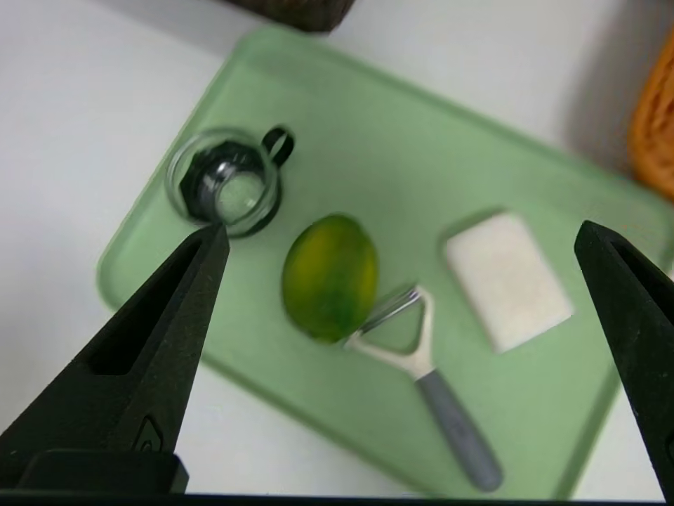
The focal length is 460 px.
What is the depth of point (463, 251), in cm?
31.9
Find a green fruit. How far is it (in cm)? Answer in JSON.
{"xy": [331, 271], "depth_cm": 28.6}
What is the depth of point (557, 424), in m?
0.316
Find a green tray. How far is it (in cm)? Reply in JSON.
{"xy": [405, 162], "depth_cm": 36.0}
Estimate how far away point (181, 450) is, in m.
0.333
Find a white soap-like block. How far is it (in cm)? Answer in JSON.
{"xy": [512, 287], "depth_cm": 31.1}
